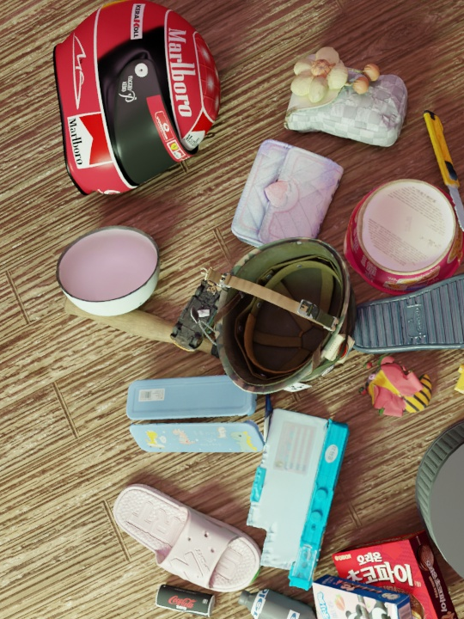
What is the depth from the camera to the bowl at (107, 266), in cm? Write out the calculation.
Opposite edges: (56, 272), (159, 272)
Physical span across the view ≈ 15.4 cm
Span in pixels = 159 − 56 = 103 px
Focal length ≈ 790 px
Depth = focal length × physical span / span in pixels = 790 × 15.4 / 103 = 118.1 cm
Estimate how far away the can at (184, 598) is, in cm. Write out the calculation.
Opposite edges: (156, 594), (213, 606)
Physical span across the view ≈ 8.4 cm
Span in pixels = √((213 − 156)² + (606 − 594)²) = 58 px
Depth = focal length × physical span / span in pixels = 790 × 8.4 / 58 = 114.4 cm
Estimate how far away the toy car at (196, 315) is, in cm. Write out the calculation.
Opposite edges: (219, 285), (186, 350)
Physical span across the view ≈ 10.6 cm
Span in pixels = √((219 − 186)² + (350 − 285)²) = 73 px
Depth = focal length × physical span / span in pixels = 790 × 10.6 / 73 = 114.7 cm
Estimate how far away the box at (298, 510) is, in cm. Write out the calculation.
Opposite edges: (330, 419), (290, 586)
Physical span across the view ≈ 23.9 cm
Span in pixels = √((330 − 290)² + (586 − 419)²) = 172 px
Depth = focal length × physical span / span in pixels = 790 × 23.9 / 172 = 109.8 cm
